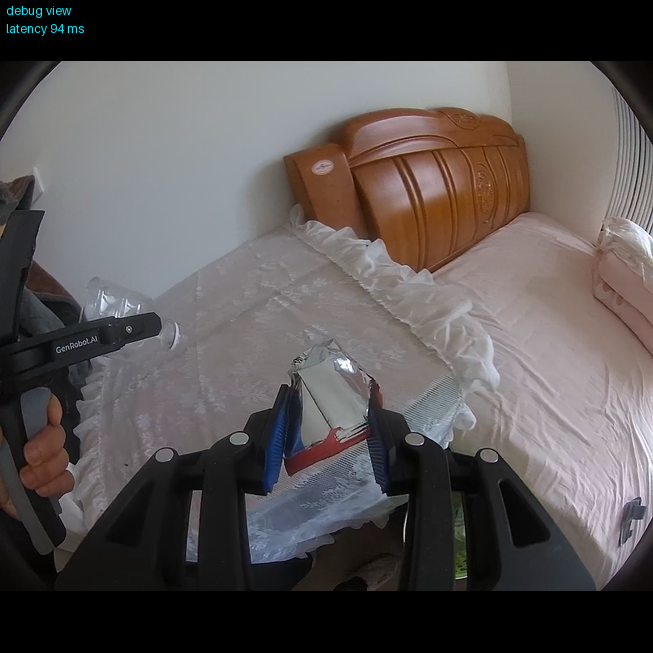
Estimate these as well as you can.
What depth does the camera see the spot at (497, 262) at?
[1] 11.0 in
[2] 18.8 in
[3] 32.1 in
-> [3]
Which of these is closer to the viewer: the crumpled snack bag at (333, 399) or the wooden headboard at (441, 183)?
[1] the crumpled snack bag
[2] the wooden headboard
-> [1]
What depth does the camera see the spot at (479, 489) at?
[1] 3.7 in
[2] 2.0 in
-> [2]
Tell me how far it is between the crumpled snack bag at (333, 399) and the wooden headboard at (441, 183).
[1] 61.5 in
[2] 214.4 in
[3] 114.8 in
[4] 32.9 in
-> [4]
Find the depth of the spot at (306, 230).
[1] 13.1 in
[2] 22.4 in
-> [2]
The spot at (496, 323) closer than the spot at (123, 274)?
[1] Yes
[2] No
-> [2]
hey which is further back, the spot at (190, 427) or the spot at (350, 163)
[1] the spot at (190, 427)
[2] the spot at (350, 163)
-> [2]
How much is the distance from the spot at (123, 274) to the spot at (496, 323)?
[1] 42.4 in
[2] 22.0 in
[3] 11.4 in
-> [1]
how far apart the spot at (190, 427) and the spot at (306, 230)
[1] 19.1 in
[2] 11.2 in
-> [1]
